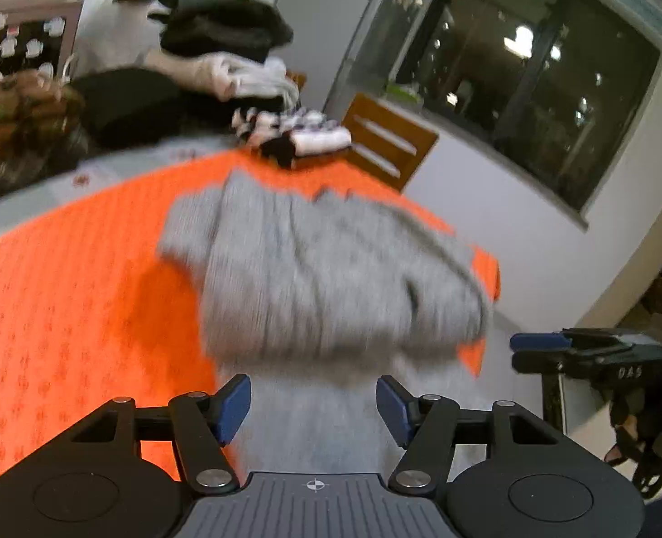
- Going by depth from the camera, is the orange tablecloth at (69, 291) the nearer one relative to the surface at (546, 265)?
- yes
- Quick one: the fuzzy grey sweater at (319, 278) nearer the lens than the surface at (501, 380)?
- yes
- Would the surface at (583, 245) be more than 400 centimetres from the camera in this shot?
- no
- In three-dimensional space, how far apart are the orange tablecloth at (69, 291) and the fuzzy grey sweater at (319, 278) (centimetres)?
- About 21.6 centimetres, straight-line.
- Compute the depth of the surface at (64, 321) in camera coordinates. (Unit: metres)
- About 0.204 metres from the camera.
